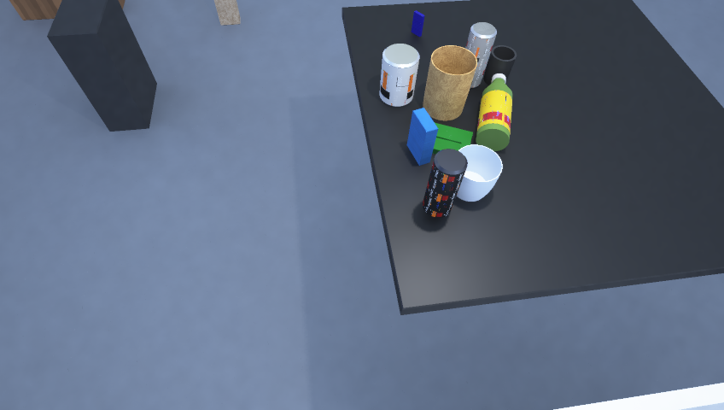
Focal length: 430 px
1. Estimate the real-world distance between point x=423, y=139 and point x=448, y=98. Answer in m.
0.132
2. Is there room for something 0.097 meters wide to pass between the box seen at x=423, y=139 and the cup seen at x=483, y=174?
No.
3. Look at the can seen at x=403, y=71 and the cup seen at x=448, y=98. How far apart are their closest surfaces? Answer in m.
0.022
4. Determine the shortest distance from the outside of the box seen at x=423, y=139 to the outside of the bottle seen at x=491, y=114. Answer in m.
0.099
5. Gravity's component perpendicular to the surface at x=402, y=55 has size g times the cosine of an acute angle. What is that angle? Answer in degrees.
0
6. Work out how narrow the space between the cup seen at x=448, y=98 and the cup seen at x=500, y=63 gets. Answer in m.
0.084
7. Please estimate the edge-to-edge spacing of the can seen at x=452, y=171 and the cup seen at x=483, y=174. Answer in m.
0.010
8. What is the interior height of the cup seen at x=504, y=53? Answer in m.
0.071
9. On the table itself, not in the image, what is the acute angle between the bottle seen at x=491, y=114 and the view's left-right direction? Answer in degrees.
76
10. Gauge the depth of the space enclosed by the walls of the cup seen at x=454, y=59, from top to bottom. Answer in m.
0.119
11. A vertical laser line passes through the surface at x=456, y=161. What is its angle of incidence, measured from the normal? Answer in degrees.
0
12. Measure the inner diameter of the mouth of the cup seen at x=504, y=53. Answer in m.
0.045
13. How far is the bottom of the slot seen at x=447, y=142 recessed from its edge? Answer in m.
0.004
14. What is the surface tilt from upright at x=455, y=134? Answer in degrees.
90
